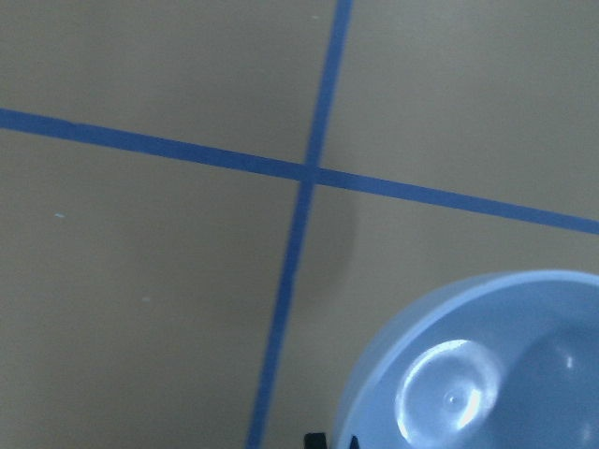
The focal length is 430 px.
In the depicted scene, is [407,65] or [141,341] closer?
[141,341]

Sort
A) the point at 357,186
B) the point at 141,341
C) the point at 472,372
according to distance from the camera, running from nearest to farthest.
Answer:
the point at 472,372 < the point at 141,341 < the point at 357,186

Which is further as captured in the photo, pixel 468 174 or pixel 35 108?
pixel 468 174

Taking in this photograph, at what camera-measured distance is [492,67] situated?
11.32 inches

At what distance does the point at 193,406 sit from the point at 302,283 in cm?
9.6

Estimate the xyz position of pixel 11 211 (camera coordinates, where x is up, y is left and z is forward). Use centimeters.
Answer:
(0.7, 14.8, 22.2)

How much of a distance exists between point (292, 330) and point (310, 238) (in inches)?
2.29

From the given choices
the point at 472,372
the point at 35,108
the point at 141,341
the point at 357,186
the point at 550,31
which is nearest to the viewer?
the point at 472,372

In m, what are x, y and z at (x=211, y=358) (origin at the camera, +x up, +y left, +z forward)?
(-0.078, 0.051, 0.255)

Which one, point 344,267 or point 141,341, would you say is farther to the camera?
point 344,267

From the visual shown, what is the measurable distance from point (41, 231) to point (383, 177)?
196mm

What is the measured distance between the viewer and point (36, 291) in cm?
22.8

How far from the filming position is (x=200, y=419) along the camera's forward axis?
0.841 ft

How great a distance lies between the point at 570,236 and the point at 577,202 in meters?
0.03

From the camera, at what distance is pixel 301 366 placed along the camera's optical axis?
271mm

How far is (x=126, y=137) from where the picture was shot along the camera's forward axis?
0.23m

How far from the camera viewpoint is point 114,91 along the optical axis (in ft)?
0.76

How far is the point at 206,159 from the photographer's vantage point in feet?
0.81

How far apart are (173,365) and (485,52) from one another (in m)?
0.28

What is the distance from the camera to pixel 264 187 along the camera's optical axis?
25.5 cm

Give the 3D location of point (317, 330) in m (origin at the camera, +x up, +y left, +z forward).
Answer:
(-0.065, -0.011, 0.271)

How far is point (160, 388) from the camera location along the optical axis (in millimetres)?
249
